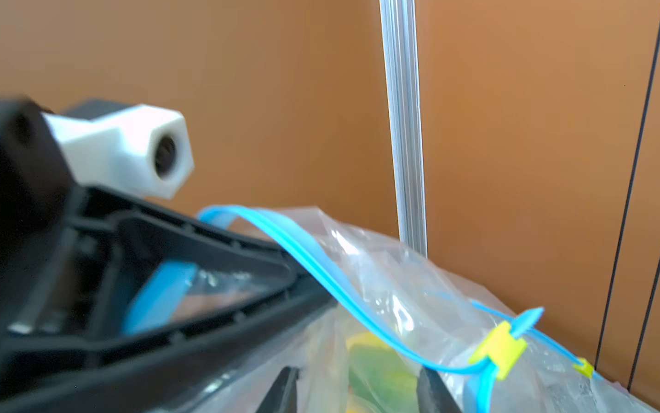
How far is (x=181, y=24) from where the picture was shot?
40.6cm

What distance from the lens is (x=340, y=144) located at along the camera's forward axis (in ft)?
1.804

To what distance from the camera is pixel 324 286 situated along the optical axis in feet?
0.343

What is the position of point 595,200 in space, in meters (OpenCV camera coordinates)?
(0.332, -0.007, 0.353)

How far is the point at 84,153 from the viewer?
0.132 meters

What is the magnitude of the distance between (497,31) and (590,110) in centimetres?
15.5

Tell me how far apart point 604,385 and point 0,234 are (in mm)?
557

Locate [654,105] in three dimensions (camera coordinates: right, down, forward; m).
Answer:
(0.332, -0.096, 0.283)

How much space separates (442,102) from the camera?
51.8 centimetres

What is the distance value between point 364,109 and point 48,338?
53.4 cm

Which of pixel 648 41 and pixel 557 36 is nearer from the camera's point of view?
pixel 648 41

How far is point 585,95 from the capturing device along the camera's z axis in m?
0.332

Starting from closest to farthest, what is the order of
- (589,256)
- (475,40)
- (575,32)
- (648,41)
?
(648,41)
(575,32)
(589,256)
(475,40)

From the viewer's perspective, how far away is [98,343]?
0.235 feet

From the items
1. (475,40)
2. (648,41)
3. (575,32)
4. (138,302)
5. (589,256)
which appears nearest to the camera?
(138,302)

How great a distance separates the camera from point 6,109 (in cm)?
8.3

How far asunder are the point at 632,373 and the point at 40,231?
1.917ft

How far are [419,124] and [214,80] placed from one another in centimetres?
35.7

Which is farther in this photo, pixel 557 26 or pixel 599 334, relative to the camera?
pixel 599 334

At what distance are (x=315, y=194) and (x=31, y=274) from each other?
1.561ft

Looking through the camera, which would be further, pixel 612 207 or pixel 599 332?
pixel 599 332

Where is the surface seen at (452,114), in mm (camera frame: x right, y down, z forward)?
(211, -146, 507)

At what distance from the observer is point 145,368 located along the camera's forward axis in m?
0.075
